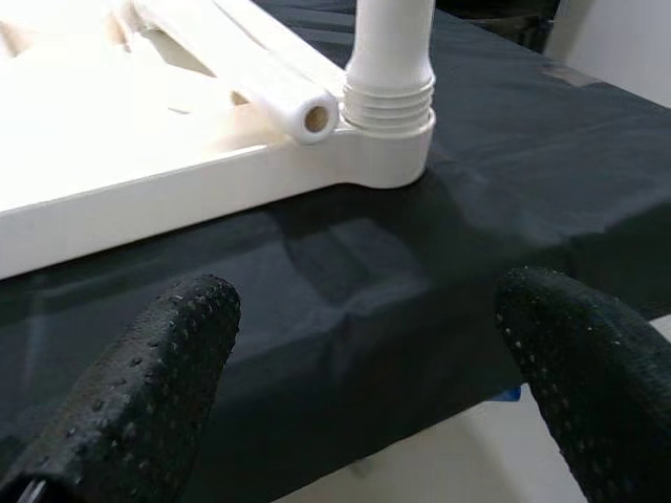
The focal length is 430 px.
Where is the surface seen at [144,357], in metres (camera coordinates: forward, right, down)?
(0.064, -0.029, 0.016)

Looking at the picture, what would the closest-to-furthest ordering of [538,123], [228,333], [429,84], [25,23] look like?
[228,333], [429,84], [538,123], [25,23]

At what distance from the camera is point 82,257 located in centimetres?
20.6

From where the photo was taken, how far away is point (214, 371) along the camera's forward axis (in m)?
0.08

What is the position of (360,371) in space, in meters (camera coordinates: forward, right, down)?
(0.187, 0.011, 0.052)

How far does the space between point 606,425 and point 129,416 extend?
0.07 metres

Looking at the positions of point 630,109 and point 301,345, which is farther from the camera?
point 630,109

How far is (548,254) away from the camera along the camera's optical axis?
8.20 inches

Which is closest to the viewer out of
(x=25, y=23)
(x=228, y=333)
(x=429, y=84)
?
(x=228, y=333)

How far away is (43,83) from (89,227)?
19.7cm

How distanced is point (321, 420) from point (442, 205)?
0.417 feet

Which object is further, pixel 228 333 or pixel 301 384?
pixel 301 384

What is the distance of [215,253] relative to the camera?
207 millimetres

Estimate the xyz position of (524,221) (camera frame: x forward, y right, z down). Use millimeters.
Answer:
(222, 99, -16)

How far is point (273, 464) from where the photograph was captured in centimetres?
19.7

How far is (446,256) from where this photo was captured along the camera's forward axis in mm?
205

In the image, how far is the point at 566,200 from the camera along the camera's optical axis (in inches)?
9.24

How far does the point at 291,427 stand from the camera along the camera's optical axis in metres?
0.19

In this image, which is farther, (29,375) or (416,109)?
(416,109)

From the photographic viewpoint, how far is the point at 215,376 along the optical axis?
0.280 ft

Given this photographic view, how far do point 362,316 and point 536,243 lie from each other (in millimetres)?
98

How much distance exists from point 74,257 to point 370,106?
6.27 inches

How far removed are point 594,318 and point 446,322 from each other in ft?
0.41
